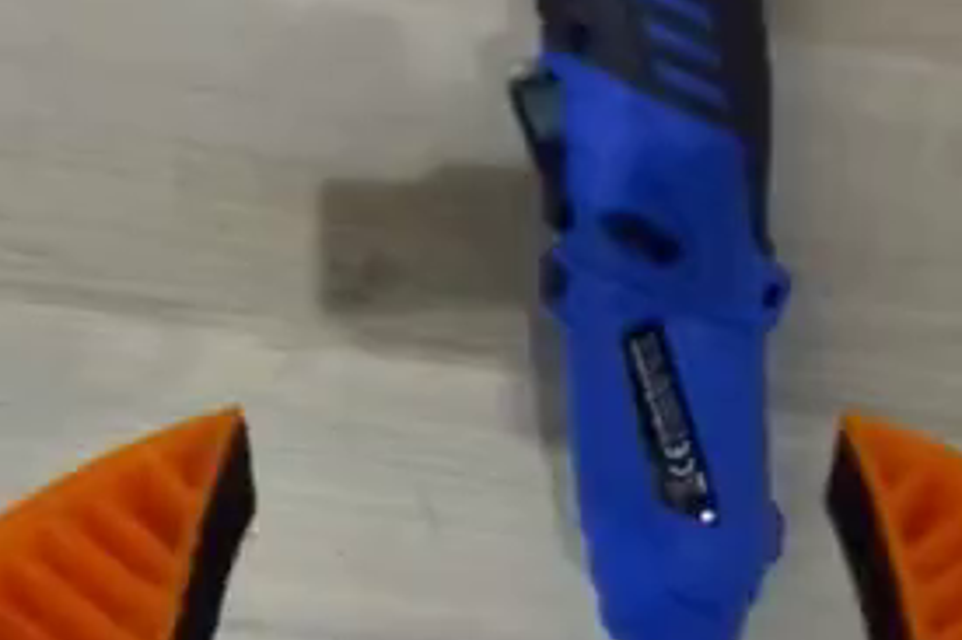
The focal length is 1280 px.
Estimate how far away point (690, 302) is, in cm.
27.2
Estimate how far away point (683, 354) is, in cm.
27.6
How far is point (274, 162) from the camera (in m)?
0.303
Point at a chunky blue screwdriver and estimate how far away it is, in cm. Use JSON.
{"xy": [641, 96], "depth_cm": 25.8}
